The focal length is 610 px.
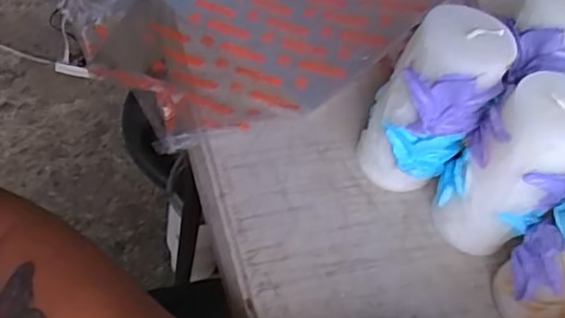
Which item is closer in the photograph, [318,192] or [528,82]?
[528,82]

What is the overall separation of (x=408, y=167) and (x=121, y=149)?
3.218 feet

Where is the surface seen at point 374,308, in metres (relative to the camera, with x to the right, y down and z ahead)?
(0.047, 0.077, 0.334)

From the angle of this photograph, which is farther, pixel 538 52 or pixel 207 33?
pixel 207 33

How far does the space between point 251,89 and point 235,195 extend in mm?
81

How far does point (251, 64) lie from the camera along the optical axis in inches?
16.55

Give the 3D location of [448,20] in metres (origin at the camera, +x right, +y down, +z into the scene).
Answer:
(0.082, -0.070, 0.314)

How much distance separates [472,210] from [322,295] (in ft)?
0.297

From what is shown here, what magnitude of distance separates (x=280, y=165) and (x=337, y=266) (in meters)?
0.071

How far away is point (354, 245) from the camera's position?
1.154 ft

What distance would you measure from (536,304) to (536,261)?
0.071 feet

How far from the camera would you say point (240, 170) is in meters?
0.371

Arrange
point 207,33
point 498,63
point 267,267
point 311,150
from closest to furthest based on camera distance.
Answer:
point 498,63 < point 267,267 < point 311,150 < point 207,33

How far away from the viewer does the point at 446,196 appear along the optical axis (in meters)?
0.358

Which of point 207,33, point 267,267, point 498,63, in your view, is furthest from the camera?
point 207,33

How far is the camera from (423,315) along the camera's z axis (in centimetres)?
33.8

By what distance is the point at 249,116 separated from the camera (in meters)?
0.388

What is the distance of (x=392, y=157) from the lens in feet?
1.181

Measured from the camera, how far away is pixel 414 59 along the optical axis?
1.034ft

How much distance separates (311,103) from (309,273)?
116 millimetres

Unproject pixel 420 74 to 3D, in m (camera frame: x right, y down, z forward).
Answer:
(0.068, -0.043, 0.313)

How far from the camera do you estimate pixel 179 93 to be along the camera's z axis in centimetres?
39.3

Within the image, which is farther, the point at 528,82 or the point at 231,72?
the point at 231,72
